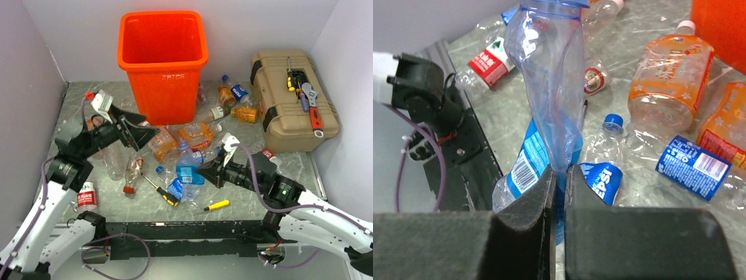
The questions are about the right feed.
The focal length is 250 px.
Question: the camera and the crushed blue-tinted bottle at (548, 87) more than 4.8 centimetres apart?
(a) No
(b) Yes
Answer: (b) Yes

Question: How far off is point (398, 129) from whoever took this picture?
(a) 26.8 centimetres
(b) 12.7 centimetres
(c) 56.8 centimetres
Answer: (c) 56.8 centimetres

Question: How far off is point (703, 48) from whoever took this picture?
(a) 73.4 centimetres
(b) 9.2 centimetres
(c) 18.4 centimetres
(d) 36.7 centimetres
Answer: (d) 36.7 centimetres

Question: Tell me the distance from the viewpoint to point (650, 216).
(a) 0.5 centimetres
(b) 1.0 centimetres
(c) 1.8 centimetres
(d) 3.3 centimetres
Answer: (d) 3.3 centimetres

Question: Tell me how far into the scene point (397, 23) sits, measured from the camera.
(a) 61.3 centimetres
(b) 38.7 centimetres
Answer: (a) 61.3 centimetres

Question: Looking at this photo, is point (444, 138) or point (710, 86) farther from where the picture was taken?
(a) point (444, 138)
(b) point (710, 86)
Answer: (a) point (444, 138)

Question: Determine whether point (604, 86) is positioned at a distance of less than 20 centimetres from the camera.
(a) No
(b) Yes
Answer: (a) No

